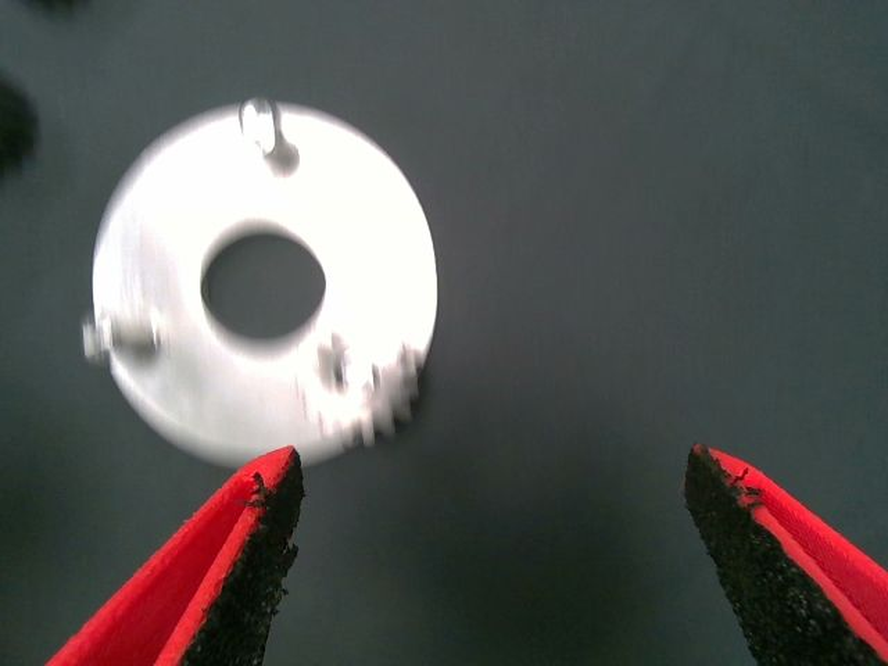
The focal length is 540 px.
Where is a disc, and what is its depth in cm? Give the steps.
Pixel: (262, 286)
Edge pixels: (95, 262), (436, 307)
Span in pixels = sqrt((436 - 95)**2 + (307 - 262)**2) = 344 px
True span ~ 13.7 cm
Depth = focal length * true span / span in pixels = 540 * 13.7 / 344 = 21.5 cm
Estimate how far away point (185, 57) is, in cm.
21.8
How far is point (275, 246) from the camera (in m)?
0.215
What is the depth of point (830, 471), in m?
0.216
